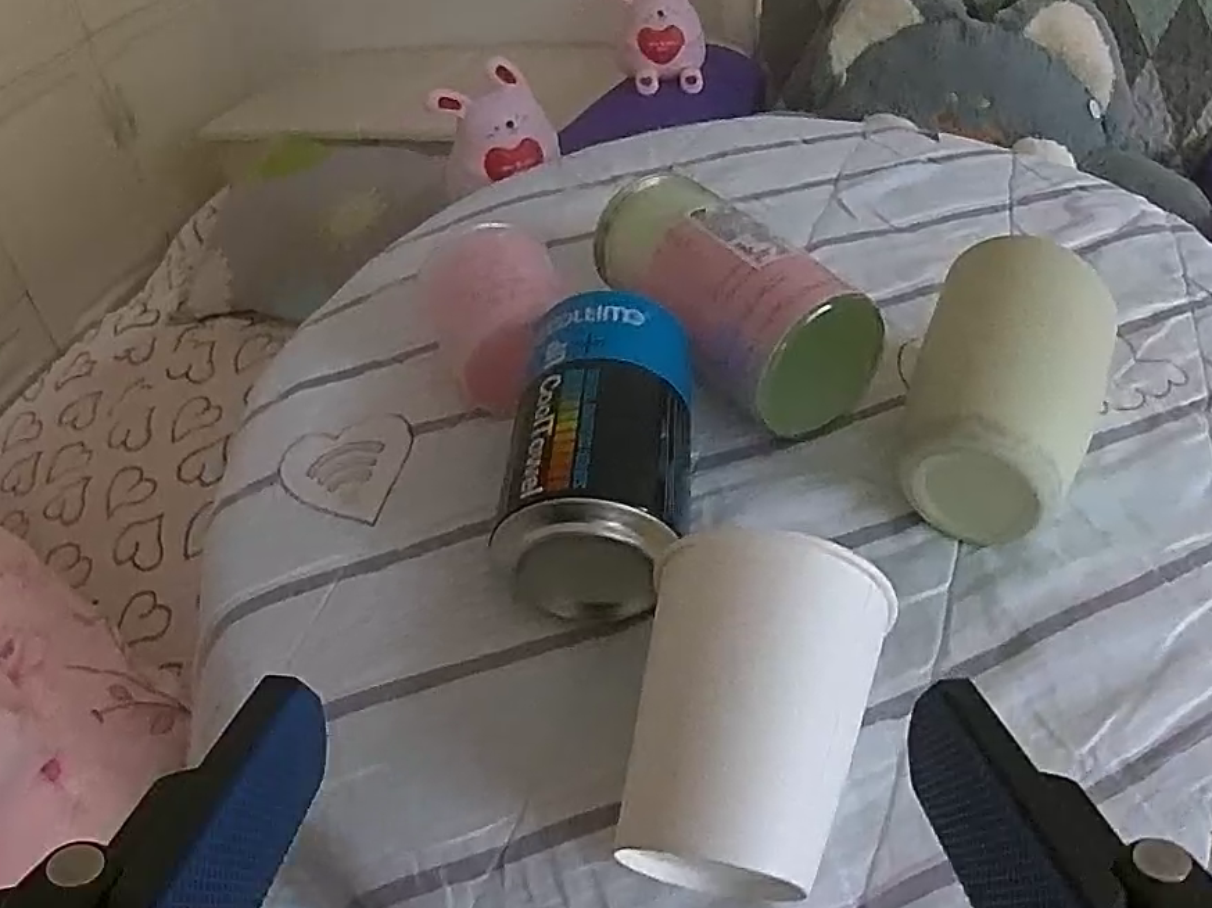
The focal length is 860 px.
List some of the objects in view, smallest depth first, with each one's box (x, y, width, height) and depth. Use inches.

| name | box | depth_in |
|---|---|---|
| white paper cup | [614, 528, 283, 373] | 8.3 |
| black and blue can | [491, 290, 202, 328] | 10.2 |
| pink and green can | [595, 173, 290, 265] | 12.3 |
| pink cup | [422, 223, 147, 191] | 14.0 |
| pink rabbit toy | [428, 57, 132, 138] | 29.5 |

